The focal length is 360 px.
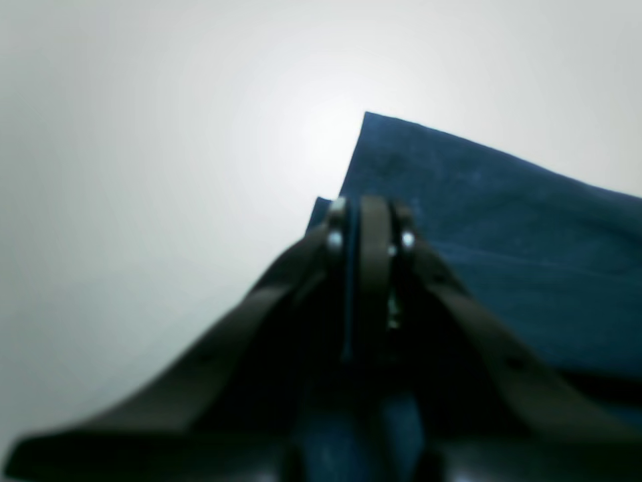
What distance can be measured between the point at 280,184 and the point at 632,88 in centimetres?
19.2

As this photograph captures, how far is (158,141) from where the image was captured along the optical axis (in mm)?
178

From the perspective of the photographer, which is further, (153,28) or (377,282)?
(153,28)

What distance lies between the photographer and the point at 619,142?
16.9cm

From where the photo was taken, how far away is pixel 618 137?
169mm

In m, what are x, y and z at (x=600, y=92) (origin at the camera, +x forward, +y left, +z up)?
(0.176, -0.147, 0.078)

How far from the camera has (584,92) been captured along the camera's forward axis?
176mm

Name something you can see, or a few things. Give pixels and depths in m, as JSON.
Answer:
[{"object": "fabric", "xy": [561, 254], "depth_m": 0.162}]

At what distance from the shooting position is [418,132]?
0.170 meters

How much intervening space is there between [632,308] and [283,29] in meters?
0.219

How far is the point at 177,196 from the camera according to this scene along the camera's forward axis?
0.563 ft

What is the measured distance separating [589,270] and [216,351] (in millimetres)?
175

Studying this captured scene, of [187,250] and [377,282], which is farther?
[187,250]

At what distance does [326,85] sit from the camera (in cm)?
18.2

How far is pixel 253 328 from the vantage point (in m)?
0.070

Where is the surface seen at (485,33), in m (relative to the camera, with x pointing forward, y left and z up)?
(0.186, -0.088, 0.111)

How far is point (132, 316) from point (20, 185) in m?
0.080
